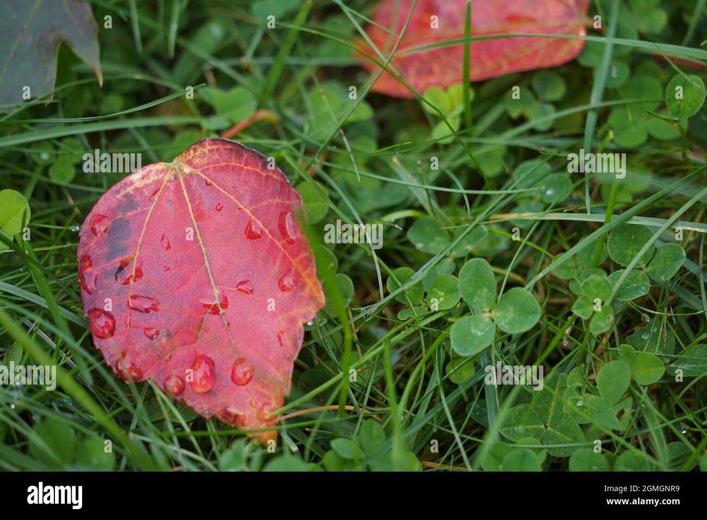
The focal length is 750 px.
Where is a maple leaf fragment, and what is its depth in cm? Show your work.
Position in the image: (202, 281)
Endpoints: (174, 160), (237, 427)
Size in the image = √((237 - 174)² + (427 - 160)²) = 274 px
Real size ≈ 5.8 cm
Depth = focal length · real size / size in the image = 750 · 5.8 / 274 = 15.9 cm
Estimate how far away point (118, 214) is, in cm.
16.3
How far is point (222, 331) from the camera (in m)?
0.15
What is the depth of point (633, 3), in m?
0.20
